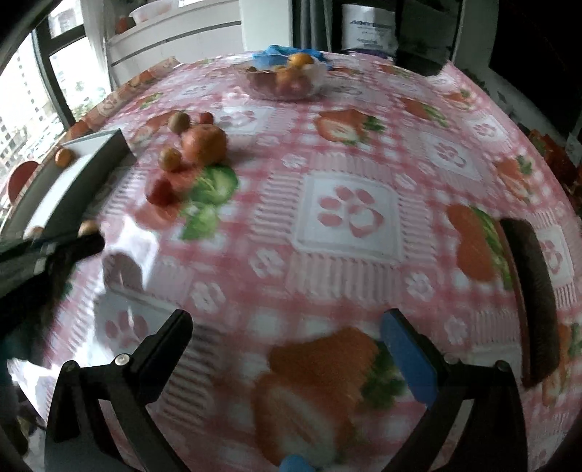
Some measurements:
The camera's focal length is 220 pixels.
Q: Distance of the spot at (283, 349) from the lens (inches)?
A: around 4.3 in
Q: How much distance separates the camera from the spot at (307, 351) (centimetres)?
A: around 10.7 cm
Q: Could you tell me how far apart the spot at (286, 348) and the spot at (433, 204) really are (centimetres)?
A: around 15.7 cm
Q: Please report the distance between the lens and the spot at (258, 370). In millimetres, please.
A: around 103 mm
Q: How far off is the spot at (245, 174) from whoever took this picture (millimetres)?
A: around 173 mm
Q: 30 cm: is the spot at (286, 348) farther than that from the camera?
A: no
